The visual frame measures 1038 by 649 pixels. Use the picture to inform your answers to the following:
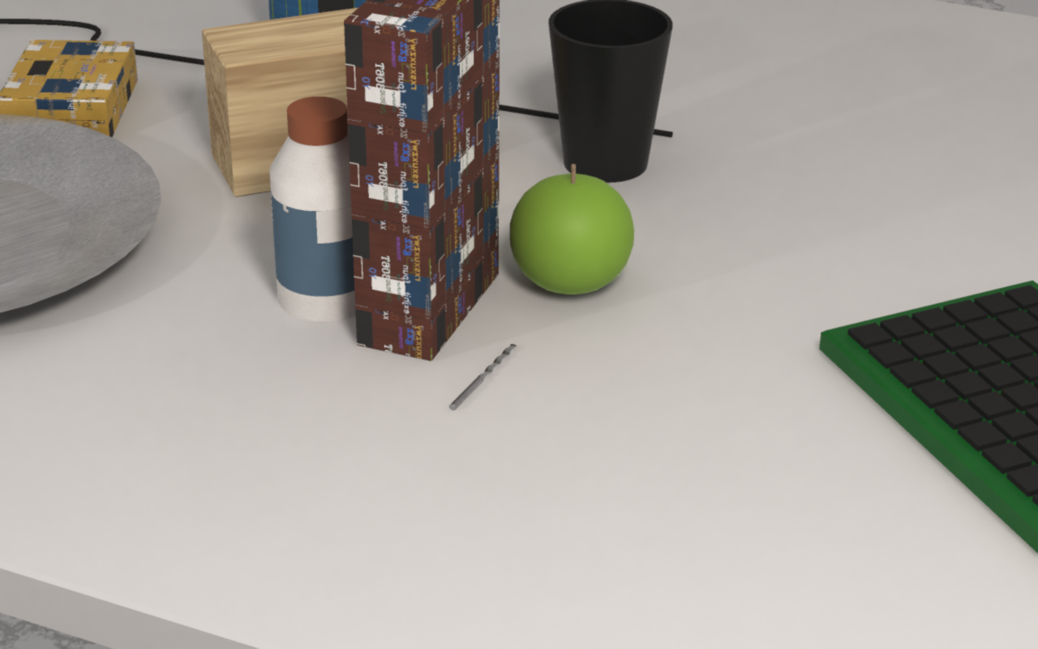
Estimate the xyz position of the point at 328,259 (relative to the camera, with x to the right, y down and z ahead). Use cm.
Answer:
(-9.7, -3.3, 100.9)

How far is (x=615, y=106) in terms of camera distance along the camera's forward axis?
3.709 feet

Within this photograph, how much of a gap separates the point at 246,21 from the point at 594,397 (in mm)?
513

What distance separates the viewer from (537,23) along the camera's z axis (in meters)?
1.363

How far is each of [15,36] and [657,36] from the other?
18.02 inches

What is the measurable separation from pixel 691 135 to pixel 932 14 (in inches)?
10.52

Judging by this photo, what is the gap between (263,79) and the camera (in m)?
1.111

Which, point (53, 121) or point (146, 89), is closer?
point (53, 121)

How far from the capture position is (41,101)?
118.8 cm

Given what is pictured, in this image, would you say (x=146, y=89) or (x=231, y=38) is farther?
(x=146, y=89)

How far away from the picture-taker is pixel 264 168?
3.738 feet

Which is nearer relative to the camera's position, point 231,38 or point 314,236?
point 314,236

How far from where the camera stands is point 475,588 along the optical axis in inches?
33.22

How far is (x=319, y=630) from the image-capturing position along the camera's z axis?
820 millimetres

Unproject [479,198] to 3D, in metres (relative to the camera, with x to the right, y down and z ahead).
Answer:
(-0.020, -0.064, 1.016)

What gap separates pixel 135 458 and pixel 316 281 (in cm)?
14.6

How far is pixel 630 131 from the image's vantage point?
114.4 centimetres
